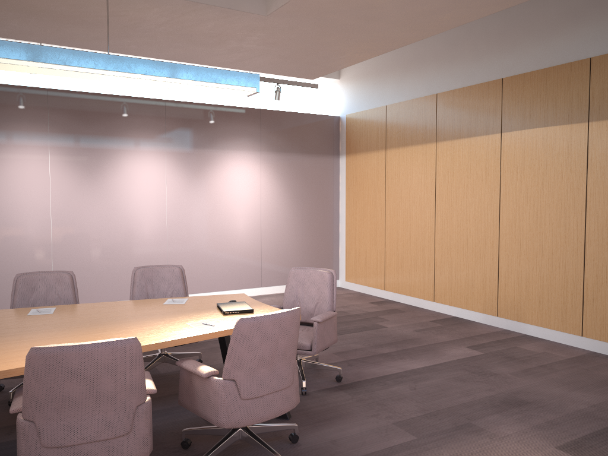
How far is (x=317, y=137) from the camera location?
9.10 metres

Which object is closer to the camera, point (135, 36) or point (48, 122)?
point (135, 36)

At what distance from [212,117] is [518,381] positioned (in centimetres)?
569

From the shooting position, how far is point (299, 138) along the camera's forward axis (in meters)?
8.91

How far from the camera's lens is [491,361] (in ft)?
16.9

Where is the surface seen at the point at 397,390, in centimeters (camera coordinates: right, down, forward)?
(78, 135, 438)

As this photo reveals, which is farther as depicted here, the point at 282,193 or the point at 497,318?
the point at 282,193

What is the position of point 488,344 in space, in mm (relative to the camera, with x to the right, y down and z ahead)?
(2027, 1272, 5770)

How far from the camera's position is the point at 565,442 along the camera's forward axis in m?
3.45

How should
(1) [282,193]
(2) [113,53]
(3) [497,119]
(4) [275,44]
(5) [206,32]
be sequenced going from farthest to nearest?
(1) [282,193]
(2) [113,53]
(3) [497,119]
(4) [275,44]
(5) [206,32]

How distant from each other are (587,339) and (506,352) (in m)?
0.89

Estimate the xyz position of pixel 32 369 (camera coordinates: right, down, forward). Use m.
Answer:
(-1.19, 0.62, 2.31)

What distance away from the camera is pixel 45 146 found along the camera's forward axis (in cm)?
695

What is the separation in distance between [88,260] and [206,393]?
196 inches

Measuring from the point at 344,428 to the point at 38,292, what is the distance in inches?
112

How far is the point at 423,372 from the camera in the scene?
4828 mm

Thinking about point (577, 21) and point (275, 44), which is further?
point (577, 21)

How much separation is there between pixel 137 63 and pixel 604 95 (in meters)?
4.52

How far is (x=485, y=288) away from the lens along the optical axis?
6655 mm

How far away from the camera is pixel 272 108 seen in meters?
9.00

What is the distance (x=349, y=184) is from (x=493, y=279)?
3.31m

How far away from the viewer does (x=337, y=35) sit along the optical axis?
15.9 ft

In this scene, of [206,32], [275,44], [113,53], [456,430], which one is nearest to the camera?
[456,430]
